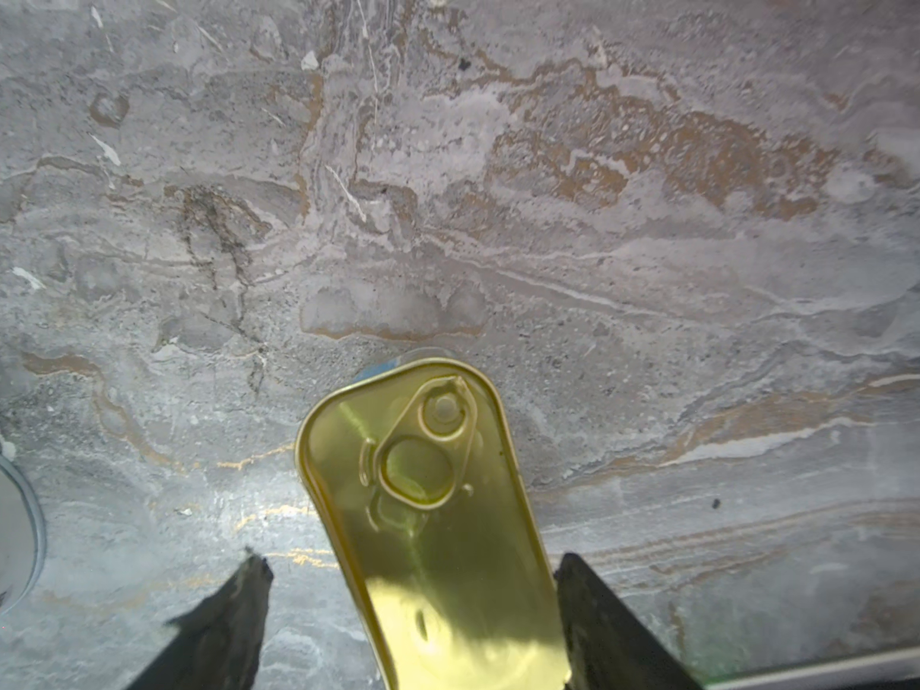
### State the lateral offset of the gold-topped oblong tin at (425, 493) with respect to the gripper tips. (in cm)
Right 0.5 centimetres.

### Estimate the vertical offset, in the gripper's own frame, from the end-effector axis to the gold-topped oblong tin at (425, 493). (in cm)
Up 0.8 centimetres.

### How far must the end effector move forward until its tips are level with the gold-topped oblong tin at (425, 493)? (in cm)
Approx. 1.6 centimetres.

